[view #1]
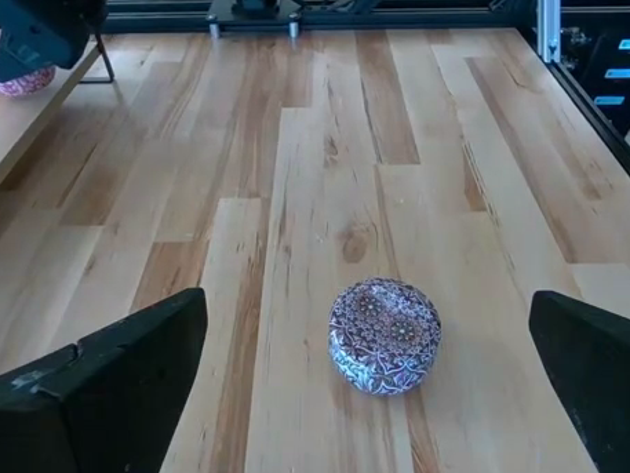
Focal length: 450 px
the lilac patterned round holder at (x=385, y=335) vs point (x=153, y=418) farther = The lilac patterned round holder at (x=385, y=335)
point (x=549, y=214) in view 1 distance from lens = 359 mm
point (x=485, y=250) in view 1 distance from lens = 334 mm
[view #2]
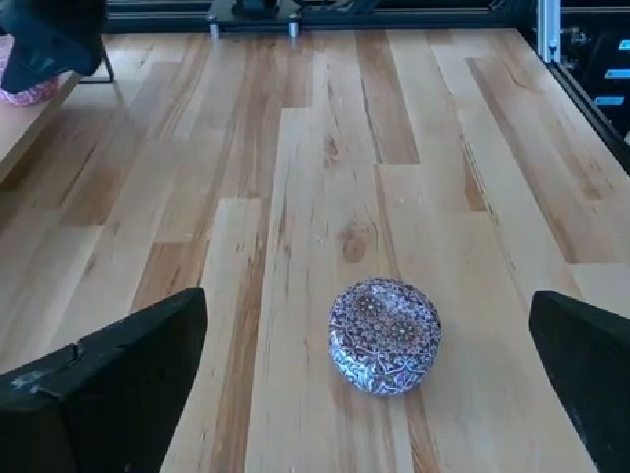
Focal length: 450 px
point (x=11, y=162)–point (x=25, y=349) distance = 164 mm
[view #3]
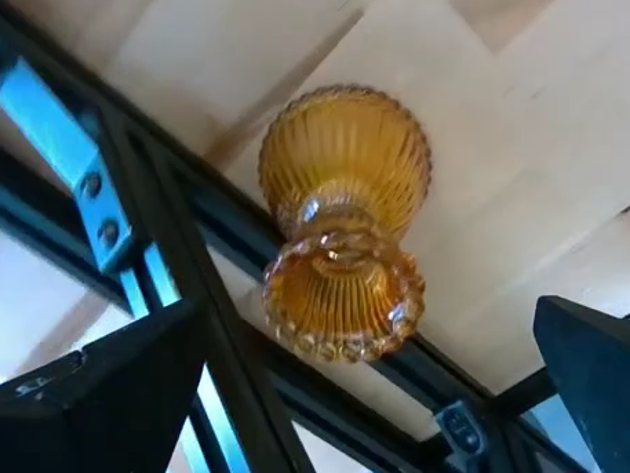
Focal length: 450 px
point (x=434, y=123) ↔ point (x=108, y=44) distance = 132 mm
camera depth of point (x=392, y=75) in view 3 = 176 mm
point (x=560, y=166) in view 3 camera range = 194 mm
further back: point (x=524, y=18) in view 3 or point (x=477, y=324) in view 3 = Point (x=477, y=324) in view 3
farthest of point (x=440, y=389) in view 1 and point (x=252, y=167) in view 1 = Point (x=252, y=167) in view 1
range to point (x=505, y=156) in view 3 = 192 mm
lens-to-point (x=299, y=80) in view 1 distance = 535 mm
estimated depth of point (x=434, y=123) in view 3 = 185 mm
